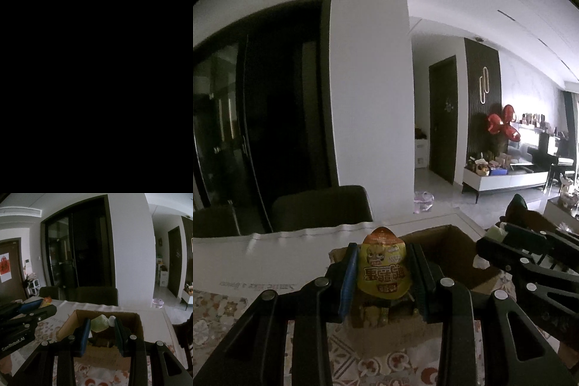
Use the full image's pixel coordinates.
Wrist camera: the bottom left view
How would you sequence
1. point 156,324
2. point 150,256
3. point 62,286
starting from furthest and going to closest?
point 62,286
point 150,256
point 156,324

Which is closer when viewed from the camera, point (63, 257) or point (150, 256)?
point (150, 256)

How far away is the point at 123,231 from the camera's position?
1.026 m

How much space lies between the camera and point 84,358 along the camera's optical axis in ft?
0.711

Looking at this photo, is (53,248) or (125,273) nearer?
(125,273)

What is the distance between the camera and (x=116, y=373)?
198 millimetres

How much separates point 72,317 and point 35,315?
0.727 feet

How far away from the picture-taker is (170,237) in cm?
190.2

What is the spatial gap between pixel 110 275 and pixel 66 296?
109.7 cm

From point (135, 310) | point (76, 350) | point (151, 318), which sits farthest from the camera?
point (135, 310)

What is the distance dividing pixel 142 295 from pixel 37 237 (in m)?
2.502

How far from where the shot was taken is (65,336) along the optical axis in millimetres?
247

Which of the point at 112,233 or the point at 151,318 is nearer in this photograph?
the point at 151,318

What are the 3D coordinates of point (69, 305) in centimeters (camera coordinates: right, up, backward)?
(-21.3, -12.1, -68.8)

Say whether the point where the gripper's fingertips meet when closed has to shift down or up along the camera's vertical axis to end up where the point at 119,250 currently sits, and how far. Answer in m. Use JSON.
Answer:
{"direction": "up", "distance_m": 0.579}

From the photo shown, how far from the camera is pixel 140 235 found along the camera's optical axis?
0.974m

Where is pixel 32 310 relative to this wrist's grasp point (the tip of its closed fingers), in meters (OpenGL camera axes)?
(-0.127, 0.010, -0.007)

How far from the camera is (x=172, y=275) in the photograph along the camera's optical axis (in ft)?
7.032

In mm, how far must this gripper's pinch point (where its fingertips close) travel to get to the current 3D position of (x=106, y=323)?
11

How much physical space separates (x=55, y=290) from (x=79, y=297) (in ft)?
0.937

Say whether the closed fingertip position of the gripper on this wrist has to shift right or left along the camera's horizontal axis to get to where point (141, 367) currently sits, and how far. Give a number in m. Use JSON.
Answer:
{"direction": "right", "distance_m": 0.021}

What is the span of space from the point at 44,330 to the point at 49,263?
1723 mm

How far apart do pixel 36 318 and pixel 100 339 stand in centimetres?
31.8

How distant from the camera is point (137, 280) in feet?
3.971

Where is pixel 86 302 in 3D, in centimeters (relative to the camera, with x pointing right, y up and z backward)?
(-7.4, -9.9, -71.4)

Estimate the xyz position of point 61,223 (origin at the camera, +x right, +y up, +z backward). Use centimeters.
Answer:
(-71.9, 132.3, -138.5)

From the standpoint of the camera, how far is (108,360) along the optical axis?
0.186 metres
